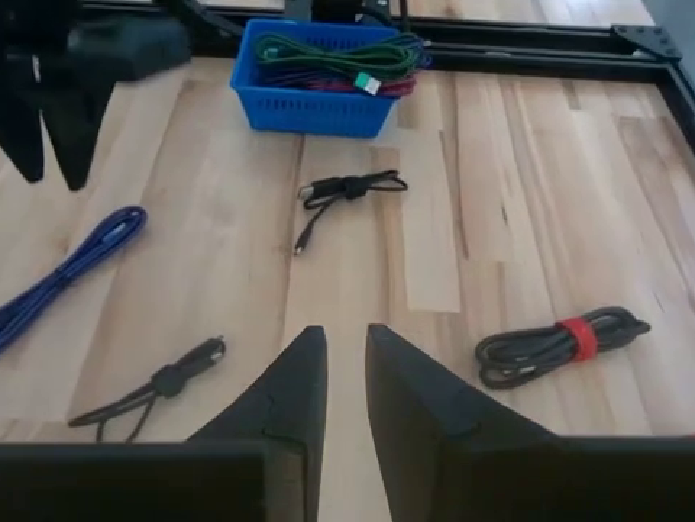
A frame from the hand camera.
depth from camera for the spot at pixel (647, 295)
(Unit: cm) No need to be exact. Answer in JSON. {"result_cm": 40}
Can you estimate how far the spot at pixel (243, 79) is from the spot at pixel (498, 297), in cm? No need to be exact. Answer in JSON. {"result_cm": 30}
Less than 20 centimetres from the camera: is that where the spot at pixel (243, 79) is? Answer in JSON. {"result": false}
